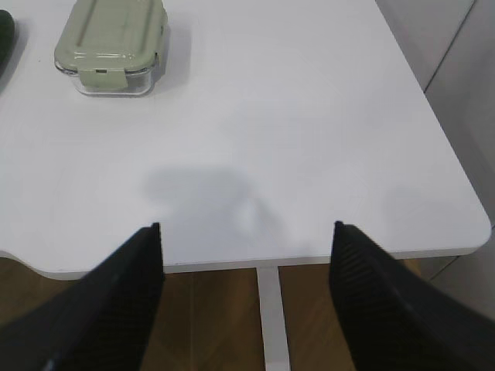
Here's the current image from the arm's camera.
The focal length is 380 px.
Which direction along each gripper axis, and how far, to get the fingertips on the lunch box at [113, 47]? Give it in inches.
5.0 inches to the left / 1.1 inches up / 11.9 inches forward
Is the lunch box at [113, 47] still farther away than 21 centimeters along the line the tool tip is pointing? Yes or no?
Yes
